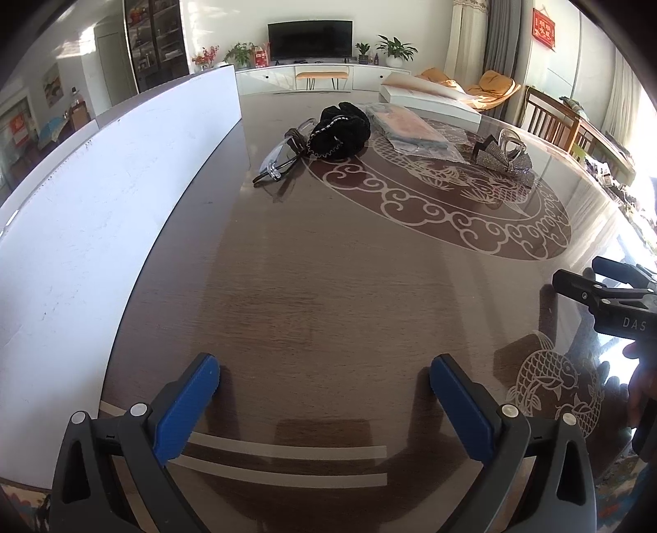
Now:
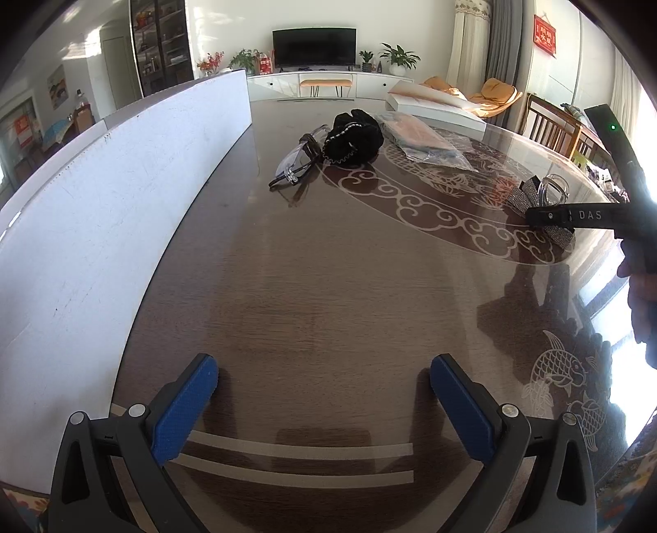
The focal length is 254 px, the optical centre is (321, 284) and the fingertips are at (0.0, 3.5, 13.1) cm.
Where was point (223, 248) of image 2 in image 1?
[206, 246]
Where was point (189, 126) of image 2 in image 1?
[173, 125]
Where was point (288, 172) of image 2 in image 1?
[271, 168]
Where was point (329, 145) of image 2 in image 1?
[315, 139]
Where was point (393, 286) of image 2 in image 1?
[372, 284]
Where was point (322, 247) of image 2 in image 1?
[303, 244]
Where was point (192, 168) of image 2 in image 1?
[176, 167]
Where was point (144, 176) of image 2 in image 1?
[126, 178]
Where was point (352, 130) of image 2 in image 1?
[337, 123]
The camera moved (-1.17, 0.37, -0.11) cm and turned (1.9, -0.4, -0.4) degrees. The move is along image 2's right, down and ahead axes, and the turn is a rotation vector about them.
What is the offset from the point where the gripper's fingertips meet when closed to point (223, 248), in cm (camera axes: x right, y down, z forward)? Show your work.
Match in image 1: (206, 246)
Lens distortion: too large to triangulate
Estimated depth ≈ 16.4 cm
Right of the camera ≈ -6.7 cm
Down from the camera ≈ -2.5 cm
From the fingertips = (right, down, depth) - fingertips = (-6.7, -2.5, 16.4) - (0.0, 3.5, 13.1) = (-6.7, -6.0, 3.3) cm
Would closing now pinch that exact spot? no
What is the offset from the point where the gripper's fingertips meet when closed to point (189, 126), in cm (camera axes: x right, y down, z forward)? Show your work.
Match in image 1: (173, 125)
Lens distortion: too large to triangulate
Estimated depth ≈ 16.9 cm
Right of the camera ≈ -11.6 cm
Down from the camera ≈ -13.9 cm
From the fingertips = (right, down, depth) - fingertips = (-11.6, -13.9, 16.9) - (0.0, 3.5, 13.1) = (-11.6, -17.4, 3.8) cm
Would closing now pinch that exact spot? no
